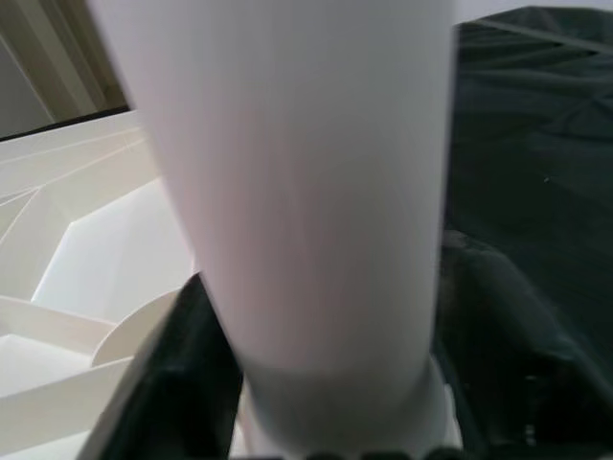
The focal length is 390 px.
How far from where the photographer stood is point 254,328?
0.193ft

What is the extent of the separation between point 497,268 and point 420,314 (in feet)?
0.06

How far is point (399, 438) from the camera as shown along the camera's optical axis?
2.64 inches

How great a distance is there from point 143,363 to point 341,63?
5.2 cm

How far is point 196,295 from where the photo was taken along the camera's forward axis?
67 mm

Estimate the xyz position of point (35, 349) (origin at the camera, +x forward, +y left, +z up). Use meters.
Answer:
(0.187, 0.131, -0.060)

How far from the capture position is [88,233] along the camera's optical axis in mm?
261

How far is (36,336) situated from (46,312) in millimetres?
15

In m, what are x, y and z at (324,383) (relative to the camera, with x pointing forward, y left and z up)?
(0.060, -0.003, -0.024)

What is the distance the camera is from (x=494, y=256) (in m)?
0.07

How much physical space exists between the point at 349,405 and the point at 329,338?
1.4 cm

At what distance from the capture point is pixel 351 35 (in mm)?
47

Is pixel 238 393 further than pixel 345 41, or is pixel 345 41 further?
pixel 238 393

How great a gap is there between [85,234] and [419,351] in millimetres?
261

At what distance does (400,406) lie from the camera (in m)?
0.07

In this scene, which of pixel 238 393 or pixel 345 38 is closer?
pixel 345 38

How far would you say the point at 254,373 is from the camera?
0.07 meters

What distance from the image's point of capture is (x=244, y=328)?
0.06 metres

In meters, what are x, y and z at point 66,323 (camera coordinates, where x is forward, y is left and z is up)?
(0.183, 0.114, -0.047)

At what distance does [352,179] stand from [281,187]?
1.0cm
